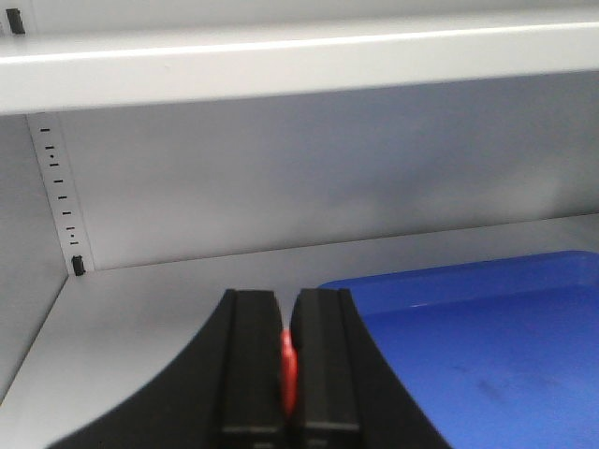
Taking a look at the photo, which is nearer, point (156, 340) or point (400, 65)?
point (400, 65)

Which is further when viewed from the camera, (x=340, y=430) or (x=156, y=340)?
(x=156, y=340)

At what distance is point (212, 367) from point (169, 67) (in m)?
0.114

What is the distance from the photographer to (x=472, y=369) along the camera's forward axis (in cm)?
39.1

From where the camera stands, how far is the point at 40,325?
48.0 centimetres

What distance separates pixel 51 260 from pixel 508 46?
0.513 meters

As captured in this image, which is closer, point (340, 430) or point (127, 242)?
point (340, 430)

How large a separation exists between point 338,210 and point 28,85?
476 mm

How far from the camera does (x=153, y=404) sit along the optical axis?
0.071 m

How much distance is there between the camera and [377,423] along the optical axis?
70 millimetres

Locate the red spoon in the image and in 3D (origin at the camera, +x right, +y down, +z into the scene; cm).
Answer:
(288, 369), at (0.0, 3.1, 8.6)

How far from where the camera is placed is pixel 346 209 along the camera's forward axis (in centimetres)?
60.8

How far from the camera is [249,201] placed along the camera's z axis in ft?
1.911

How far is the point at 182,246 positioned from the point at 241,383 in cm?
52.4

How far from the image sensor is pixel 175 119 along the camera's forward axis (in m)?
0.529

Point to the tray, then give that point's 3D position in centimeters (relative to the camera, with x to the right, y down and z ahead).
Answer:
(487, 347), at (17.4, 12.8, 41.5)

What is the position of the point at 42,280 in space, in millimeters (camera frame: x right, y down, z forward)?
(-265, 82, 497)

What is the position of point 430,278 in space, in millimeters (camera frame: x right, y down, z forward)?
(141, 75, 469)

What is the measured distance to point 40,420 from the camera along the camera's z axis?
37.0 cm
